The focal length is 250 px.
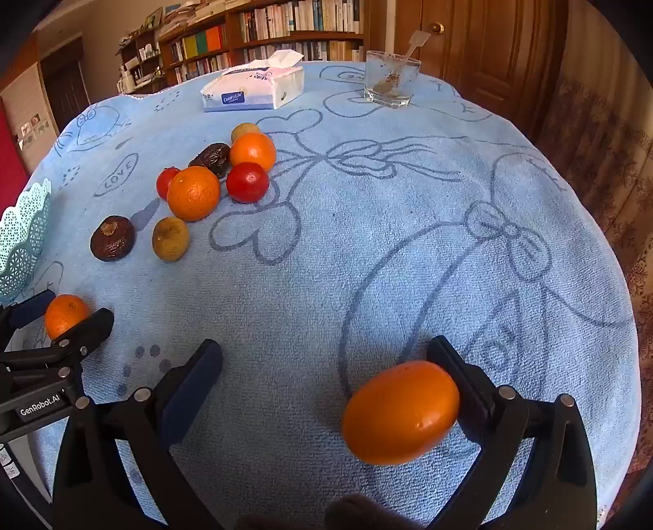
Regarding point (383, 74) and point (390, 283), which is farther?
point (383, 74)

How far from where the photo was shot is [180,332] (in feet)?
0.370

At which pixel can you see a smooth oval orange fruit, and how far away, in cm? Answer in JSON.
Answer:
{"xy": [402, 412], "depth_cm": 6.5}

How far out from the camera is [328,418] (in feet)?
0.297

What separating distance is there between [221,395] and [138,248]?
12.5cm

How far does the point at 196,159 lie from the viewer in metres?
0.165

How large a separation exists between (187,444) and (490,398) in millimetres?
123

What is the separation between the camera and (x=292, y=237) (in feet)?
0.478

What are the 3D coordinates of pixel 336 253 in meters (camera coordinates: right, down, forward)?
(0.007, -0.008, 0.139)

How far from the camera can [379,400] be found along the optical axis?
7.0 cm

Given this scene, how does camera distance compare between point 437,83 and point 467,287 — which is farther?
point 437,83

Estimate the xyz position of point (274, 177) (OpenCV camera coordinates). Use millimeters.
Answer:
(-38, -70, 181)

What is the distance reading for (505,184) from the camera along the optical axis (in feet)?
0.540

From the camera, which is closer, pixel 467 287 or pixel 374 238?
pixel 467 287

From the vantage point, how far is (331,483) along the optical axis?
0.238 ft

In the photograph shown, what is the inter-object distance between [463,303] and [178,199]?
0.182m

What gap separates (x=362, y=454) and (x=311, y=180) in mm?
170

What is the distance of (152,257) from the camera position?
14.1cm
